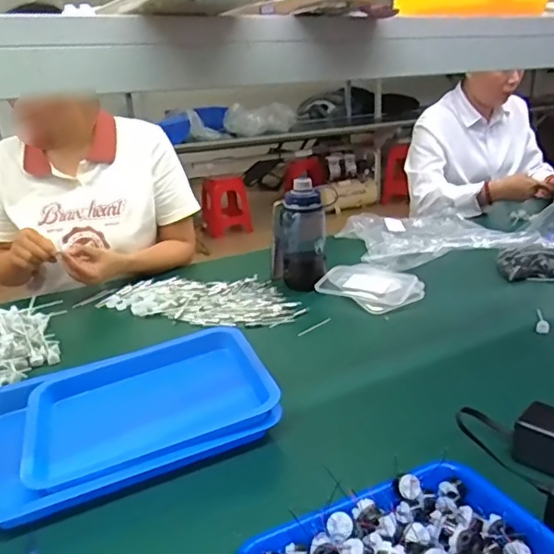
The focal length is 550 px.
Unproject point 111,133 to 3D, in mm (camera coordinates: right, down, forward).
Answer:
(-360, -313, 1190)

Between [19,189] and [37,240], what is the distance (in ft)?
0.72

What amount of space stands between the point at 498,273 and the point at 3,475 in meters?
0.95

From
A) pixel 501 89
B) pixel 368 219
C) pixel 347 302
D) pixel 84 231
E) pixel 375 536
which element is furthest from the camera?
pixel 501 89

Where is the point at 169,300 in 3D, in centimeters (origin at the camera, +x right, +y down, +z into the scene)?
(-20.3, 4.5, 103.4)

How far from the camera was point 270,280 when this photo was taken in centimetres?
113.4

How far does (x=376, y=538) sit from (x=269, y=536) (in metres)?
0.09

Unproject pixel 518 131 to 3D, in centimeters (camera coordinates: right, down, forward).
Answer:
(75.7, -45.5, 171.5)

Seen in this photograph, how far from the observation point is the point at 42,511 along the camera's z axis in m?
0.55

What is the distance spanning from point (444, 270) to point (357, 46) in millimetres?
699

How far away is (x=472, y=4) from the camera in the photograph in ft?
1.81

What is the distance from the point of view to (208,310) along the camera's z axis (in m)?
0.99

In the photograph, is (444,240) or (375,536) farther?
(444,240)

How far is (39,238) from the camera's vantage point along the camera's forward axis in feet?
3.41

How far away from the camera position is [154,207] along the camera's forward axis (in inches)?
47.99

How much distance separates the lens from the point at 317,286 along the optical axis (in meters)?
1.09

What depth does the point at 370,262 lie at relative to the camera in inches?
44.39

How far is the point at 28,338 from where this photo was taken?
874 millimetres

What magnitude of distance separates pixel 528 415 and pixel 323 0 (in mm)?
452

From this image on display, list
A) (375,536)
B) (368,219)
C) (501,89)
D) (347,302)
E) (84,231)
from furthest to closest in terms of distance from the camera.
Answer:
(501,89)
(368,219)
(84,231)
(347,302)
(375,536)

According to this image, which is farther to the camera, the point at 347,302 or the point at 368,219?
the point at 368,219

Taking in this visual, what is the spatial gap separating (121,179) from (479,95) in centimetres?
110.1

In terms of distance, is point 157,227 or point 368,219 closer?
point 157,227
